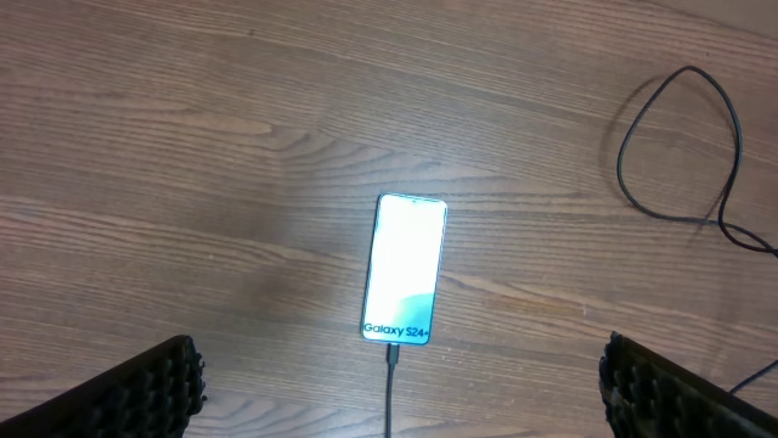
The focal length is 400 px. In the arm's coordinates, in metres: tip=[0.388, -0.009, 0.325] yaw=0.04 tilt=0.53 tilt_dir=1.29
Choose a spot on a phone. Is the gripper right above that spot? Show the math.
Phone: pixel (406, 253)
Going straight down, the gripper lands at: (332, 264)
Offset right in the image ≈ 0.079 m
Offset up in the image ≈ 0.013 m
Image right, in the arm's axes = (cos(yaw), sin(yaw)) = (cos(0.04), sin(0.04)) = (0.999, 0.040)
Image up, in the arm's axes = (-sin(yaw), cos(yaw)) = (-0.040, 0.999)
Move = offset right * image right + offset up * image up = 0.079 * (0.999, 0.040) + 0.013 * (-0.040, 0.999) = (0.078, 0.016) m
New position = tip + move = (0.388, -0.009) + (0.078, 0.016) = (0.466, 0.007) m
Length of the move = sqrt(0.078^2 + 0.016^2) = 0.080 m
Lined up (within 0.02 m)? 0.080 >= 0.02, so no
